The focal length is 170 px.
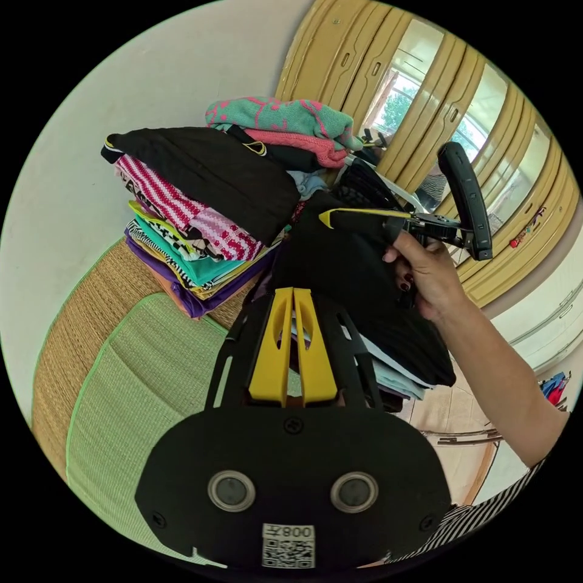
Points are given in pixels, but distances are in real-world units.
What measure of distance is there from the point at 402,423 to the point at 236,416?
59 millimetres

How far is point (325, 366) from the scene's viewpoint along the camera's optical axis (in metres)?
0.073

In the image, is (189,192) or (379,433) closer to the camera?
(379,433)

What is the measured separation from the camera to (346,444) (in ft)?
0.135

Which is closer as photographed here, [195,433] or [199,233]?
[195,433]

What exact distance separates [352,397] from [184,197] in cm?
35.1

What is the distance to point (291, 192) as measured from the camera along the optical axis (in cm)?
39.2

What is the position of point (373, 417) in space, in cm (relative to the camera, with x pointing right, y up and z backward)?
(2.7, -4.2, -4.8)

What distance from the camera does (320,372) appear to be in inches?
2.78

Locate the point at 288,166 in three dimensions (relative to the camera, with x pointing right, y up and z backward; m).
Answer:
(-0.022, 0.413, -0.443)

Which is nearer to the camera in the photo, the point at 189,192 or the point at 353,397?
the point at 353,397

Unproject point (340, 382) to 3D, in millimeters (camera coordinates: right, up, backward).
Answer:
(19, -35, -66)

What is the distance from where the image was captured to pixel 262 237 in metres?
0.265

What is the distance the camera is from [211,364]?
364 millimetres

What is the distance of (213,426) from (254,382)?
0.084 ft

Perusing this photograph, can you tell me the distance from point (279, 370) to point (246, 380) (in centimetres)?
1.5

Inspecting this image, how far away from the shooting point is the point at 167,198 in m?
0.223

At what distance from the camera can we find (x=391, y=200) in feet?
1.462

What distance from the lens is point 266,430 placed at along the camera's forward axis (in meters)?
0.045

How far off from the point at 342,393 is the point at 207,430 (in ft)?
0.175

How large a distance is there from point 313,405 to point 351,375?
0.068 ft
